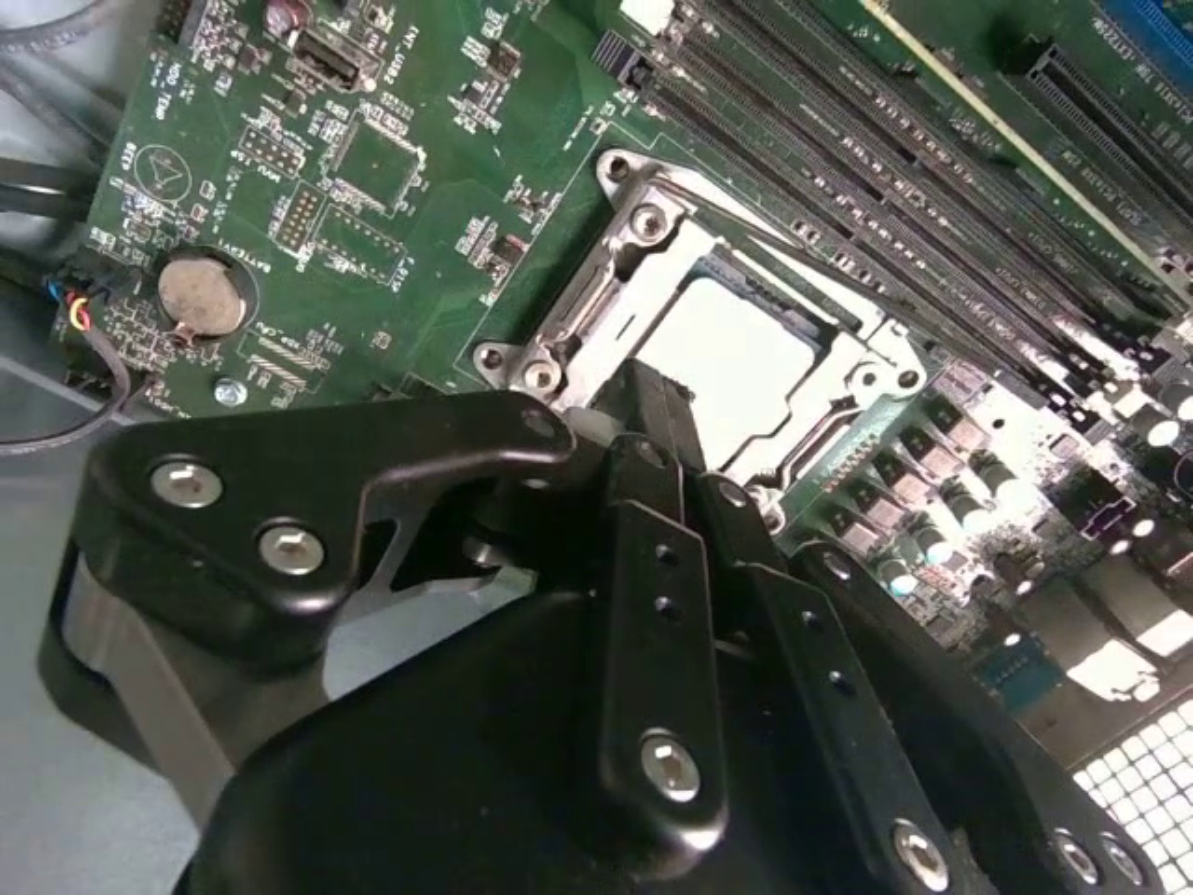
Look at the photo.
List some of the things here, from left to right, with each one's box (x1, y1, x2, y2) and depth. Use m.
- green computer motherboard: [88, 0, 1193, 645]; 0.172 m
- black memory slot: [647, 78, 1038, 384]; 0.186 m
- black memory slot: [679, 32, 1104, 380]; 0.174 m
- black memory slot: [684, 56, 1100, 393]; 0.181 m
- black memory slot: [701, 0, 1156, 319]; 0.153 m
- black memory slot: [1010, 43, 1193, 244]; 0.158 m

